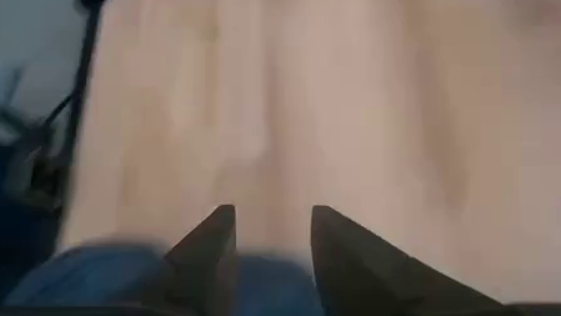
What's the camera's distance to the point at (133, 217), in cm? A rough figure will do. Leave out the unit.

34

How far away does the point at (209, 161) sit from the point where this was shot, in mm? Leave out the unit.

346

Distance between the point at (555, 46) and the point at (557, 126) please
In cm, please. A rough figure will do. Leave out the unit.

7

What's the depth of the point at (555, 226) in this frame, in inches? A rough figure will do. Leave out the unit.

11

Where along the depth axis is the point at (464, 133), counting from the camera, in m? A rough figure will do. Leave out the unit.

0.31

